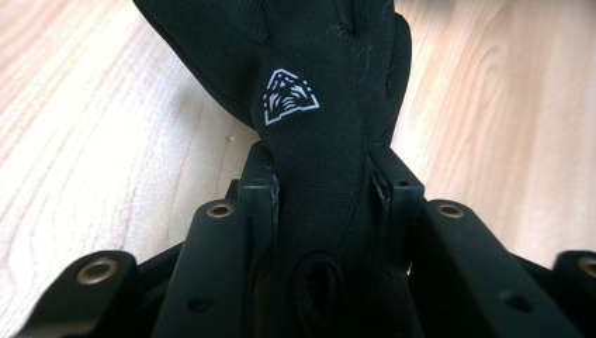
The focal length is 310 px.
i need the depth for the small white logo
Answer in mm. 91 mm.
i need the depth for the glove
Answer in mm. 93 mm.
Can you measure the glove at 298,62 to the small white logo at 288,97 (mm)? Just about 12 mm.
